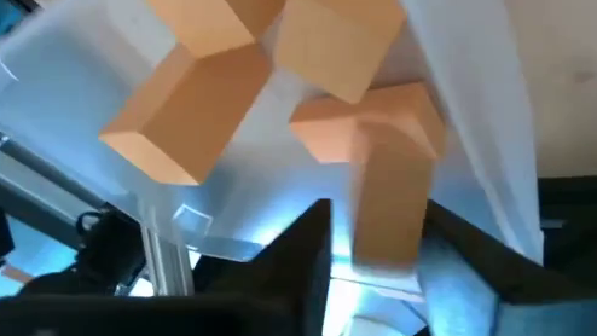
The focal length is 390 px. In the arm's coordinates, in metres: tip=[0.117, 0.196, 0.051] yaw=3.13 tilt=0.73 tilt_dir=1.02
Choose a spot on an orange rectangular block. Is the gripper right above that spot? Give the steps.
Orange rectangular block: at (384, 187)
Where the gripper would land: (419, 106)
Gap right in the image: about 0.003 m
Gap up in the image: about 0.019 m (measured parallel to the ground, though from here the point appears below the landing spot)
Image right, in the arm's axes = (cos(yaw), sin(yaw)) = (cos(3.13), sin(3.13)) = (-1.000, 0.012)
Image up, in the arm's axes = (-sin(yaw), cos(yaw)) = (-0.012, -1.000)
Move = gap right * image right + gap up * image up = 0.003 * (-1.000, 0.012) + 0.019 * (-0.012, -1.000) = (-0.003, -0.019) m
New position = tip + move = (0.117, 0.196) + (-0.003, -0.019) = (0.114, 0.177) m
Length of the move = sqrt((-0.003)^2 + (-0.019)^2) = 0.019 m
Lined up (within 0.02 m)? 0.019 < 0.02, so yes
